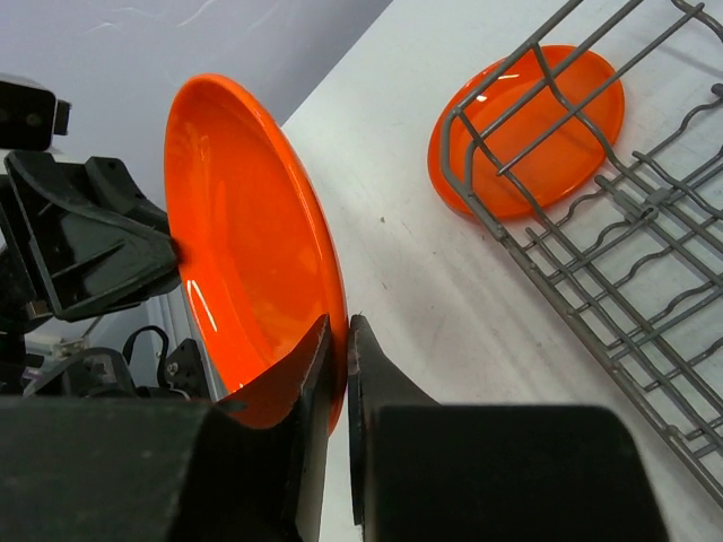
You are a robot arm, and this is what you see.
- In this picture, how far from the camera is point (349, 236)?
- It's 44.0 cm away.
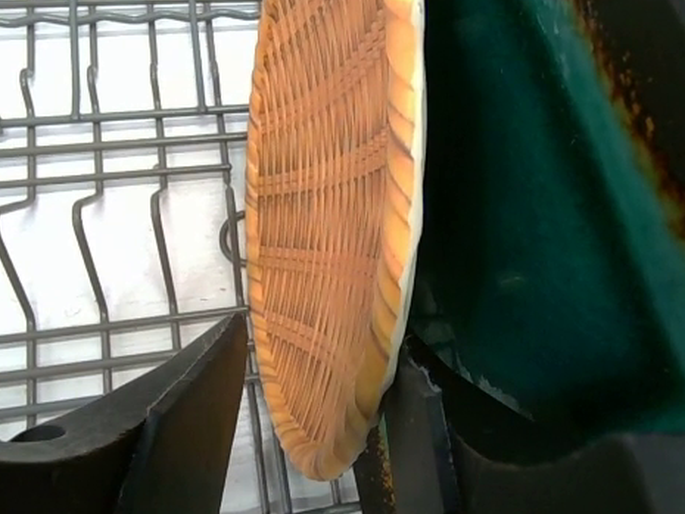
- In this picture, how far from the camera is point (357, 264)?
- It's 16.2 cm away.
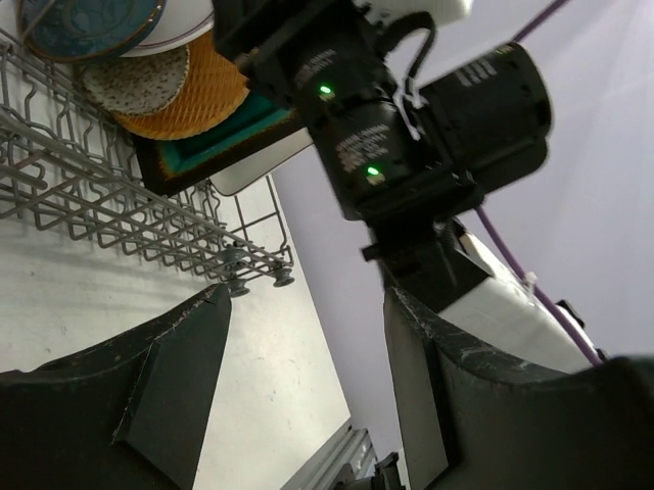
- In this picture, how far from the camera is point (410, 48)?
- It's 87.9 cm away.
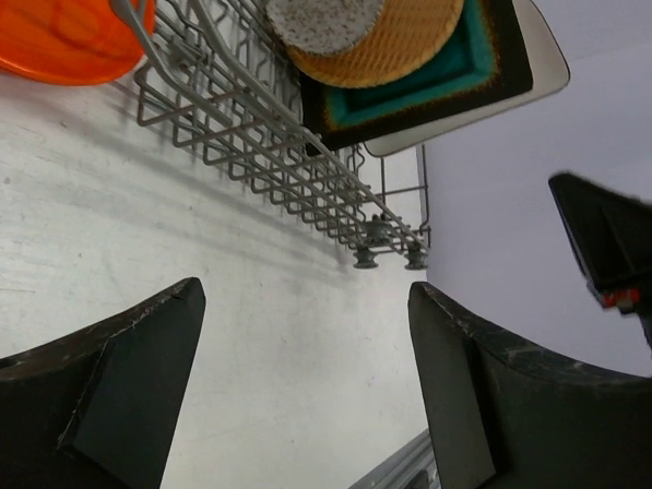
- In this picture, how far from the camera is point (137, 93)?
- It's 25.9 cm away.
